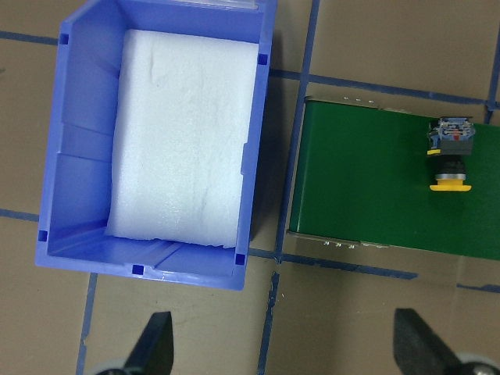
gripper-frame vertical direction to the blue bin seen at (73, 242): down
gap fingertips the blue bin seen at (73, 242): 30.6cm
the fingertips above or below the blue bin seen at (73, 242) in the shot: below
